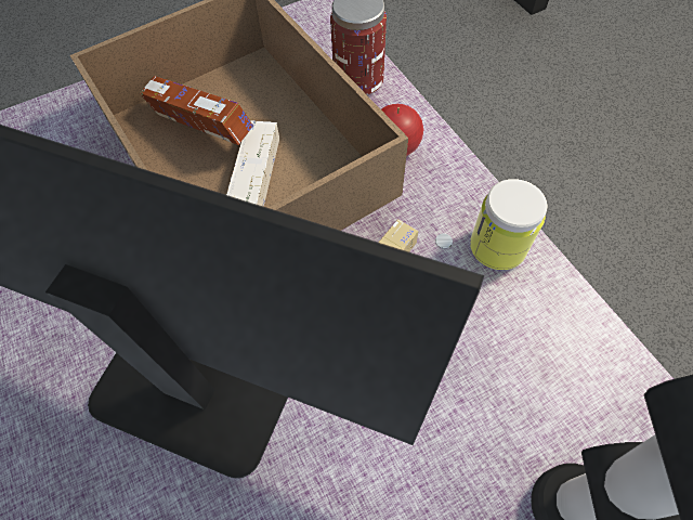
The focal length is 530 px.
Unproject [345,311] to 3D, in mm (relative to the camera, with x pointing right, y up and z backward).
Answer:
(0, -27, -281)

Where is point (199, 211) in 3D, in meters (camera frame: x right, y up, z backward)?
(-0.067, 0.022, -0.245)

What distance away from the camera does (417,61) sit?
5.873 ft

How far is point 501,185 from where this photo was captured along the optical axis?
25.37 inches

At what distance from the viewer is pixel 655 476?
31.5 cm

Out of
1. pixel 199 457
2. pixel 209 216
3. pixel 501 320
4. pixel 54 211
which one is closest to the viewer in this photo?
pixel 209 216

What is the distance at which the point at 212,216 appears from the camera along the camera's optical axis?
0.244 meters

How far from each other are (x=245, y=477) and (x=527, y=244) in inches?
16.82

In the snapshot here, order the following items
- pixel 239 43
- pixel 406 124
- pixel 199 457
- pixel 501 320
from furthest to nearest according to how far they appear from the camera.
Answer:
pixel 239 43
pixel 406 124
pixel 501 320
pixel 199 457

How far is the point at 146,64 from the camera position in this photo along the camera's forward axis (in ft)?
2.720

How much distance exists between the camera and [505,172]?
1.549 m

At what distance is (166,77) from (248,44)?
15.1 cm

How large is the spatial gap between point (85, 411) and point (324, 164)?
0.457 meters

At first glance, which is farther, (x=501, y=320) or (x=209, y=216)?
(x=501, y=320)

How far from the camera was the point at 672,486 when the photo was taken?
0.898ft

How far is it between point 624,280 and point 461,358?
3.026 feet

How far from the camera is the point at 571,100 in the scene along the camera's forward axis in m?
1.684

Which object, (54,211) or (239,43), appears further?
(239,43)

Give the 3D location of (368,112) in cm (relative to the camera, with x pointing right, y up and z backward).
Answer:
(2.9, 19.6, -70.8)

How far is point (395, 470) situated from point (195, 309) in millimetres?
328

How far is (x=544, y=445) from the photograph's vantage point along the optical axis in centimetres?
59.7

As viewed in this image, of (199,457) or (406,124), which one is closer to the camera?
(199,457)

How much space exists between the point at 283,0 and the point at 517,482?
1.882 meters
